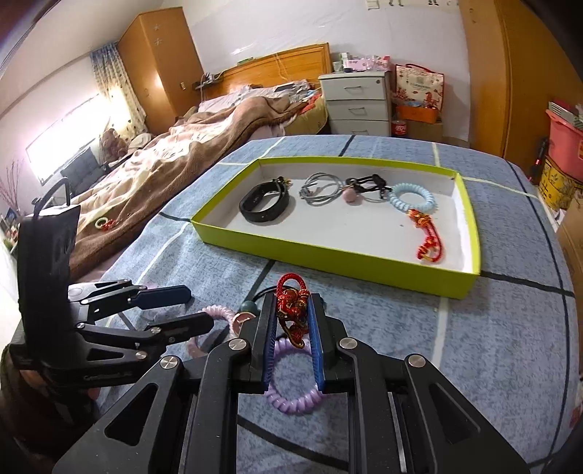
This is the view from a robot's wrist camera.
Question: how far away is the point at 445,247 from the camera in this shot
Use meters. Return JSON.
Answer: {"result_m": 0.169}

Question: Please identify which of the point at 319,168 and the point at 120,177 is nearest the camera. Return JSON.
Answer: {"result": "point at 319,168"}

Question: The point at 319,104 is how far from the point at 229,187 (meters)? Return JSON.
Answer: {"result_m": 1.228}

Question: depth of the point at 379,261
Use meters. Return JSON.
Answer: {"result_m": 0.145}

